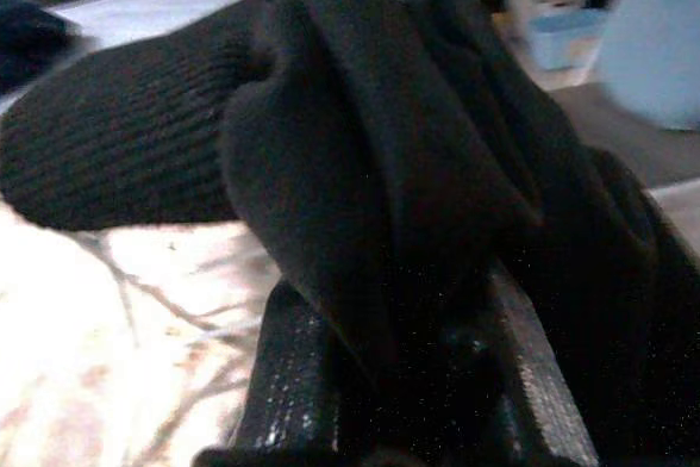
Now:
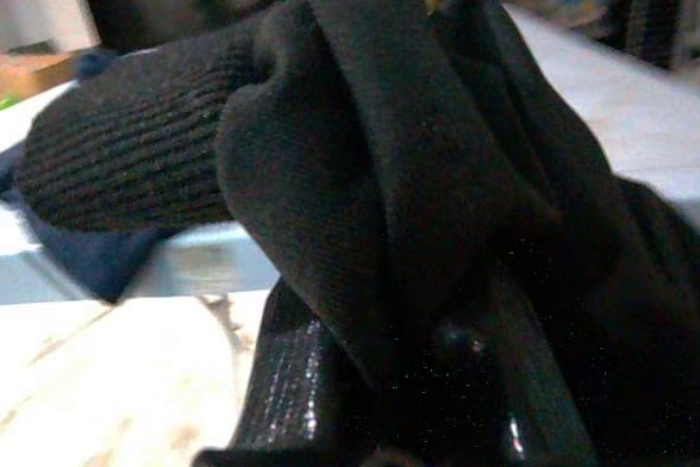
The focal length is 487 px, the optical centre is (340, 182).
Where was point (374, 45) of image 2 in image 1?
on the gripper
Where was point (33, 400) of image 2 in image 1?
out of view
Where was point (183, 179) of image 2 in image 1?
on the gripper
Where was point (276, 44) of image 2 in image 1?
on the gripper
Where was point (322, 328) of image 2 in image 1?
on the gripper
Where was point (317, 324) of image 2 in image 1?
on the gripper
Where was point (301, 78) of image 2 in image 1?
on the gripper
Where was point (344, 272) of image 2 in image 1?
on the gripper
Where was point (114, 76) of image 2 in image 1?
on the gripper
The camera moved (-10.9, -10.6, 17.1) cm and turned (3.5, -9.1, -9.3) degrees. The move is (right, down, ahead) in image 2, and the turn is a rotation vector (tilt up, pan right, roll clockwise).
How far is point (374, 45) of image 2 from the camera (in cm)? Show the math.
Same point in image 1: it moves with the camera, so can't triangulate
Depth ≈ 6.2 cm
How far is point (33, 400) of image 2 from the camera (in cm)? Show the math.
Same point in image 1: out of view, so can't triangulate
Depth ≈ 110.3 cm
